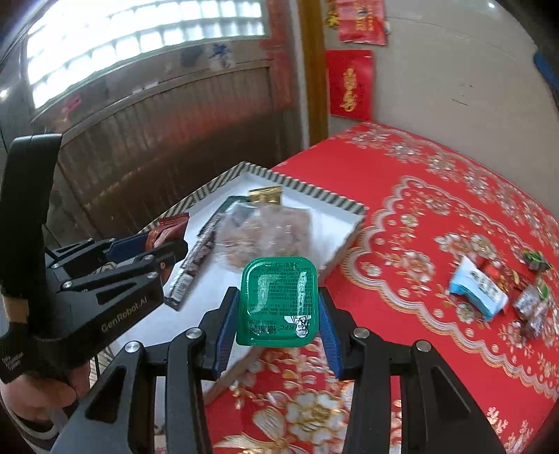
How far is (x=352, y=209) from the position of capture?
0.254 meters

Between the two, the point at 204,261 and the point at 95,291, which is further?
the point at 204,261

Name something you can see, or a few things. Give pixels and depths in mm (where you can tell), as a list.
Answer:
- red floral cloth [419,196]: 306 mm
- blue-and-white packet [479,290]
- green-lidded sauce cup [278,300]: 112 mm

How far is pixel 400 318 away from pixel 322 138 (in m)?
0.737

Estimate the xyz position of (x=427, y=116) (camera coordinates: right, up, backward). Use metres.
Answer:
(0.450, 0.359, -0.452)

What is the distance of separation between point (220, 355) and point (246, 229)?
0.443 ft

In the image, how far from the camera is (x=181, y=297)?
0.215m

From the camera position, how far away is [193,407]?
42 millimetres

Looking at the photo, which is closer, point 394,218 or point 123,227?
point 394,218

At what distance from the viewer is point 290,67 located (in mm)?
537

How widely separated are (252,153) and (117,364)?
63.8 cm

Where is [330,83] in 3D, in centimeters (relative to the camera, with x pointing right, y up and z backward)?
(18.9, 54.1, -61.0)

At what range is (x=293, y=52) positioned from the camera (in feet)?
1.642

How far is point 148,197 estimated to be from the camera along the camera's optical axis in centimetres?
43.8

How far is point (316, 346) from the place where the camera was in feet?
0.576

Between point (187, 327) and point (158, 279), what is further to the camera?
point (187, 327)

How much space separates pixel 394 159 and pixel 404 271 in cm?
29.9

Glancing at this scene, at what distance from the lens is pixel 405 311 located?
0.602 ft
